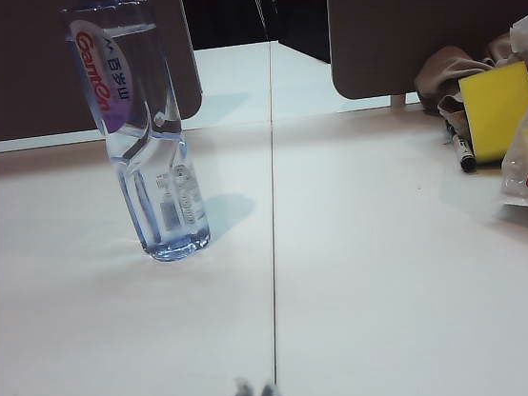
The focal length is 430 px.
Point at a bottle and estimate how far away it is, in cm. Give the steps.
Position in the image: (112, 31)
Opposite edges: (105, 136), (179, 115)
Size in the image = sqrt((179 - 105)^2 + (136 - 115)^2) = 77 px
Actual size ≈ 5.6 cm
Distance = focal length * actual size / size in the image = 430 * 5.6 / 77 = 31.3 cm
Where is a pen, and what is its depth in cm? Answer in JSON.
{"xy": [463, 152], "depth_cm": 48.0}
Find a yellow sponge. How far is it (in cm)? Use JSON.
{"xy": [497, 95], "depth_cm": 46.3}
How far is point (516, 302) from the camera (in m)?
0.30
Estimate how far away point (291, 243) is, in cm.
38.8
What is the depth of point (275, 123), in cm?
66.7
